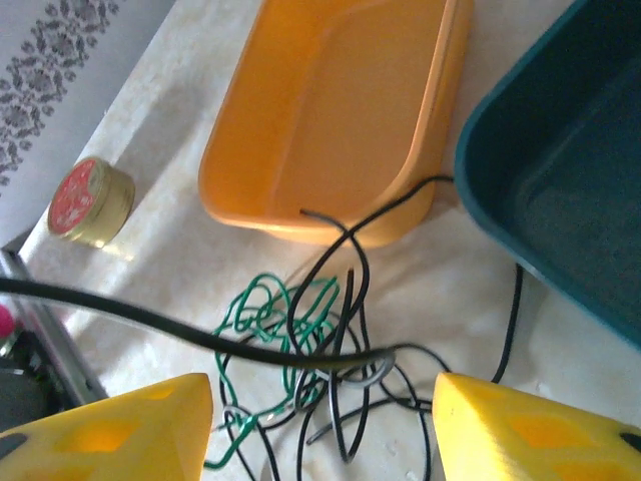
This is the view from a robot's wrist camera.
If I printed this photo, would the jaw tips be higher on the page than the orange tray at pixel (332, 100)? no
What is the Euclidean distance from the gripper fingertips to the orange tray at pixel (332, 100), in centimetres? 27.7 cm
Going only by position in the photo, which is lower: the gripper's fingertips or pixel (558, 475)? pixel (558, 475)
